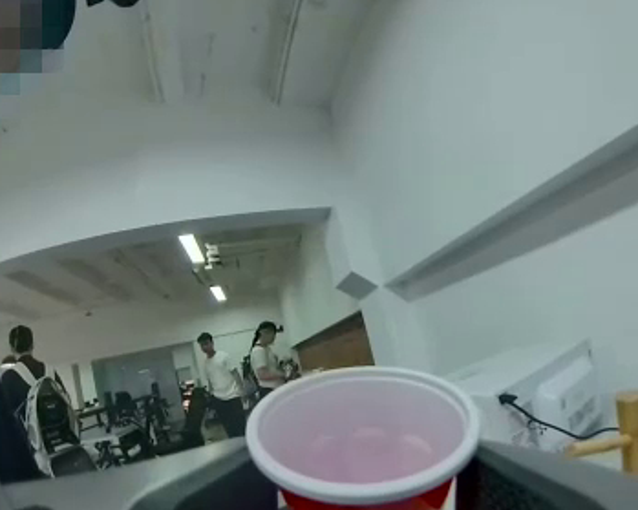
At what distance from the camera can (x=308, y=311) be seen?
3.98 metres

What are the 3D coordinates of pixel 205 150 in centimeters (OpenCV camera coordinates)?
(-79.3, -73.5, 188.4)

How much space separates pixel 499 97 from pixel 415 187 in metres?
0.60

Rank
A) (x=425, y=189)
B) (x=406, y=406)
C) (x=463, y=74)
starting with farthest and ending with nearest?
(x=425, y=189)
(x=463, y=74)
(x=406, y=406)

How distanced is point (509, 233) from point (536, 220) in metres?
0.14

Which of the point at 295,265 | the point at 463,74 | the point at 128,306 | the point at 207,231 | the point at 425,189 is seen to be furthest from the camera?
the point at 128,306

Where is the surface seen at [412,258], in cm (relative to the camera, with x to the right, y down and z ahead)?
(49.9, 1.1, 142.3)

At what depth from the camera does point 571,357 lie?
48.2 cm

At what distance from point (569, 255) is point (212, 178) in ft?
6.45

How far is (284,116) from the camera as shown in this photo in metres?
2.19

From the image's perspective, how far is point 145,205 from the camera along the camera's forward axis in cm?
164.6

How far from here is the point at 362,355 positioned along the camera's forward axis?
8.473 ft

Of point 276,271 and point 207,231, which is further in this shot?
point 276,271

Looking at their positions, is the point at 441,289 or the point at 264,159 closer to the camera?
the point at 441,289

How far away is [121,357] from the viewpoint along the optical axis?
4.62 metres

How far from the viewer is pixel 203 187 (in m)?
1.78

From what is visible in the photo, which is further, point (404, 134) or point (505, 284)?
point (404, 134)

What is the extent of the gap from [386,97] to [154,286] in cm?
549.2

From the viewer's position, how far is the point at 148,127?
1.86 meters

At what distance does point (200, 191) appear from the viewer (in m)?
1.77

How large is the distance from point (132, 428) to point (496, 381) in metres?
3.73

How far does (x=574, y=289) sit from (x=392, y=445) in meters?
1.03

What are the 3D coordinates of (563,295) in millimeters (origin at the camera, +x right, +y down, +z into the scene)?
(854, 111, 732)
